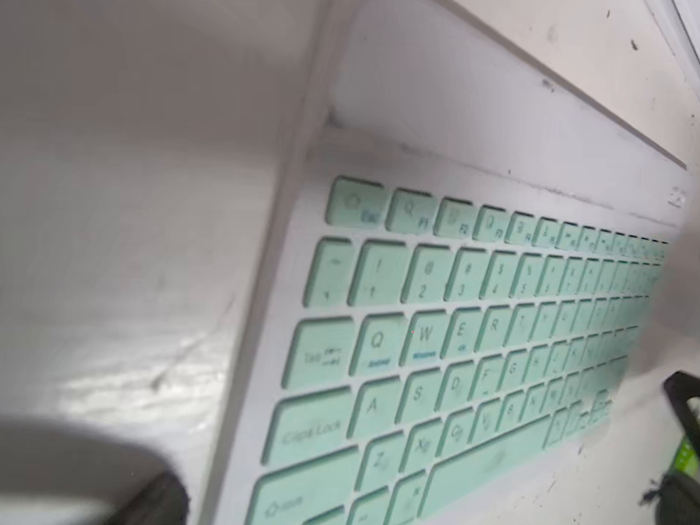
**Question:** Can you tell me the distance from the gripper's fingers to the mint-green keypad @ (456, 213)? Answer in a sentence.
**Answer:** That's about 0.064 m.

